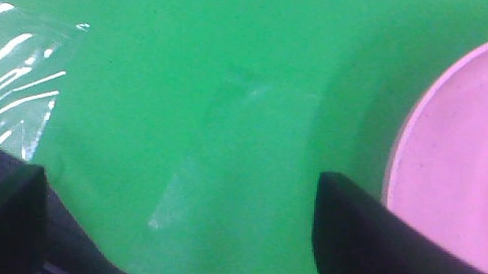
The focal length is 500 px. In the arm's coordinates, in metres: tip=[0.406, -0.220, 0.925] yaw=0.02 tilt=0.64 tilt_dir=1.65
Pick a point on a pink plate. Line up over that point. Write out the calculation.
Pink plate: at (457, 163)
Going straight down, the gripper lands at: (193, 210)
Error right in the image ~ 0.144 m
Error up in the image ~ 0.025 m
Image right, in the arm's axes = (cos(yaw), sin(yaw)) = (cos(0.02), sin(0.02)) = (1.000, 0.020)
Image up, in the arm's axes = (-sin(yaw), cos(yaw)) = (-0.020, 1.000)
Move = error right * image right + error up * image up = 0.144 * (1.000, 0.020) + 0.025 * (-0.020, 1.000) = (0.143, 0.028) m
Target = tip + move = (0.406, -0.220) + (0.143, 0.028) = (0.549, -0.192) m
Distance to move = sqrt(0.143**2 + 0.028**2) = 0.146 m
Already lined up (within 0.02 m)? 0.146 >= 0.02, so no
